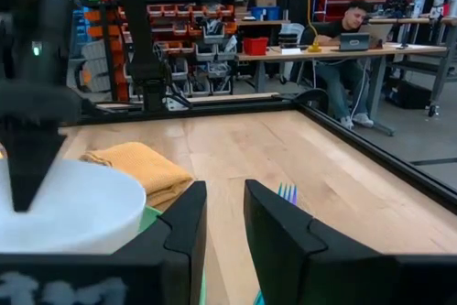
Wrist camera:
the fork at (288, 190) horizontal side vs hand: right
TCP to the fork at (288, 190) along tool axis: 10.1in
